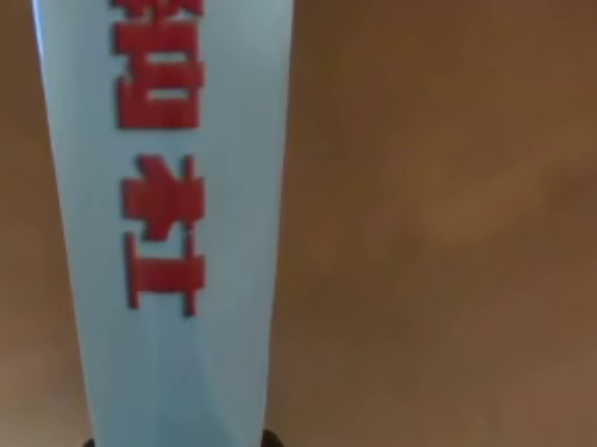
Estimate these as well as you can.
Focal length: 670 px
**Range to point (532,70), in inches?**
19.7 inches.

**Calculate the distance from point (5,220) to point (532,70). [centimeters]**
37.1 centimeters.

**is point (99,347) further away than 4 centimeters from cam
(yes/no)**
Yes.

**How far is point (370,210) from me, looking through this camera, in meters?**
0.459 meters.

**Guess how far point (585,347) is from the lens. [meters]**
0.494 meters.

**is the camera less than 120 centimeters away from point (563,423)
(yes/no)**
Yes.

